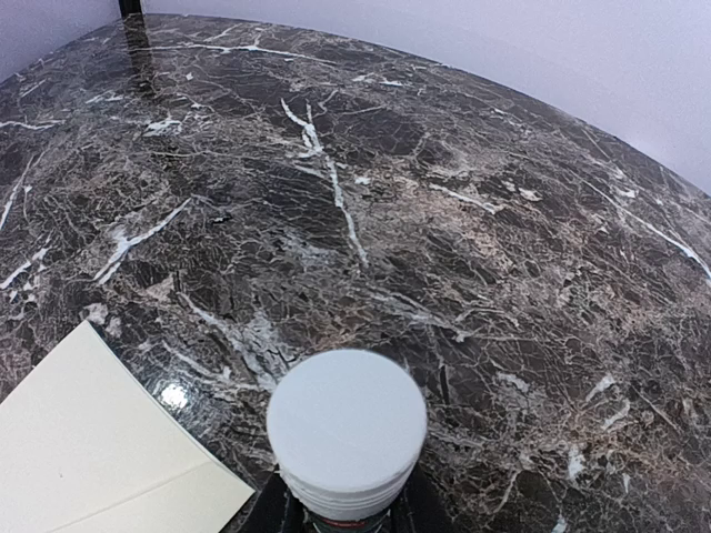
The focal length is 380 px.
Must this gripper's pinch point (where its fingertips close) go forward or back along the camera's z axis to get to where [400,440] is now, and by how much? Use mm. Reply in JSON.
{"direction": "back", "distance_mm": 43}

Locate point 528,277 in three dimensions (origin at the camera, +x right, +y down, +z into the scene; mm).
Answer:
(95, 5, 182)

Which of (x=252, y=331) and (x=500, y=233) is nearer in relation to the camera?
(x=252, y=331)

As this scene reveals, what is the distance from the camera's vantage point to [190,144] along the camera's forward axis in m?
0.23

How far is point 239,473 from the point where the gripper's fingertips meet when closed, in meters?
0.05

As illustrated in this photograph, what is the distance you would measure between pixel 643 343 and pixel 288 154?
0.24 metres

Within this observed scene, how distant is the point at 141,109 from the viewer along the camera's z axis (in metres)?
0.27

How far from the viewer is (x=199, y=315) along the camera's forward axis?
0.16 metres

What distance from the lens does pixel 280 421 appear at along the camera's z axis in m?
0.05

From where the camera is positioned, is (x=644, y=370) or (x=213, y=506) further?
(x=644, y=370)

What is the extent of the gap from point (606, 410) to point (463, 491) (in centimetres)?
8.0

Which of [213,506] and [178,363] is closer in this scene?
[213,506]

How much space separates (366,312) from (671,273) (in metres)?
0.21

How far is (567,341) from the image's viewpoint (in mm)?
160

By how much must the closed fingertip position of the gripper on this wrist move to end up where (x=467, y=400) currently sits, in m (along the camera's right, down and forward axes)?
(0.049, 0.002, 0.048)

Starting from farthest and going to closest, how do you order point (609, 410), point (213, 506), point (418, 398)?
point (609, 410) → point (213, 506) → point (418, 398)

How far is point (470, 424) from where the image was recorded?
0.446 feet

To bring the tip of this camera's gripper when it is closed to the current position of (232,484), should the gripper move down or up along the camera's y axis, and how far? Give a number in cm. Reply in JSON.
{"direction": "down", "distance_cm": 2.5}

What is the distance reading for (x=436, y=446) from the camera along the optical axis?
0.13 meters

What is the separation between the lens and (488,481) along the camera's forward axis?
0.398ft

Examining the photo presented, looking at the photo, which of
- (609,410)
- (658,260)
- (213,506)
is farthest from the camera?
(658,260)

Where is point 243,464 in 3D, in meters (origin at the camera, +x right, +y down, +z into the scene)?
(-0.037, 0.071, 0.122)

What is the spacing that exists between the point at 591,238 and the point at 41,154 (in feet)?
1.33

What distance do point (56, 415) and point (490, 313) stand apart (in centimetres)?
19.9

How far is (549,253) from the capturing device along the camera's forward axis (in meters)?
0.19

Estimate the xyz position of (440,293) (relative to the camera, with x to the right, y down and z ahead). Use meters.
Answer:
(0.044, 0.012, 0.173)

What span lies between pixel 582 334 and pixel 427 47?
34.9 cm
